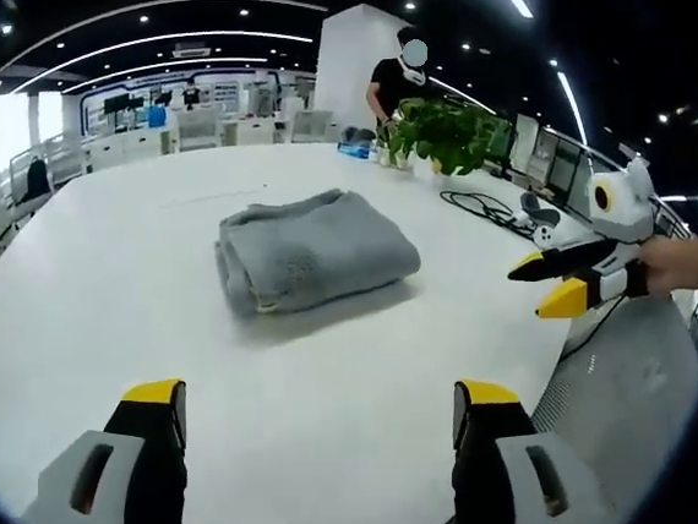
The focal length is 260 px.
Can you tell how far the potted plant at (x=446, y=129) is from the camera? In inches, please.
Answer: 25.3 inches
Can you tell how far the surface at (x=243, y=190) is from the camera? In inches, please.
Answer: 19.3 inches
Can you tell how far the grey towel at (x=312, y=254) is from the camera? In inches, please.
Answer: 9.2 inches
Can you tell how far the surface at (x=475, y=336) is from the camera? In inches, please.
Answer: 9.9 inches
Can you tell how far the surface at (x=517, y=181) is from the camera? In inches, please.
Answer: 104.6 inches
